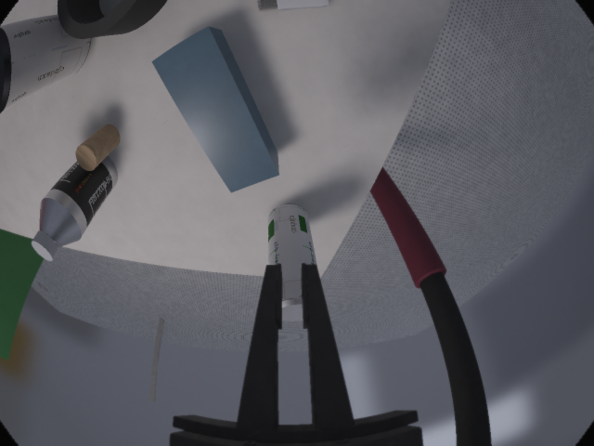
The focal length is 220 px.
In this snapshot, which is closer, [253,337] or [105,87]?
[253,337]

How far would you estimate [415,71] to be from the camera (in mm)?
166

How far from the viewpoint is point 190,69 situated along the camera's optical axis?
12.0 centimetres

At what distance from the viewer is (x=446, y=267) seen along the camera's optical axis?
2.112m

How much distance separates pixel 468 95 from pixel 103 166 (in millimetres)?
1440

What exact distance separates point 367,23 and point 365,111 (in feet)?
0.303

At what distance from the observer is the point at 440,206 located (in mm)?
1388

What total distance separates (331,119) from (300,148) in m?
0.045

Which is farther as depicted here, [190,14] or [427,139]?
[427,139]

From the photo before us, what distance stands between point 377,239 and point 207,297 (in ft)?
5.454

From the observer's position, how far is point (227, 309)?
2.221m

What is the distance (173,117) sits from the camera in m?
0.181

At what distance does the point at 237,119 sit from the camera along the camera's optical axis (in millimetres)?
155

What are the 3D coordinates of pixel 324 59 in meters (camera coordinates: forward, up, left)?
(0.161, 0.146, -0.025)

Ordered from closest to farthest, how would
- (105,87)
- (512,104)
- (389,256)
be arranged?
(105,87) → (512,104) → (389,256)

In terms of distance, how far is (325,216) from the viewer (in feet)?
0.987

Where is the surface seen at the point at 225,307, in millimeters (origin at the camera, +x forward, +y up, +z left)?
(2165, -895, 756)
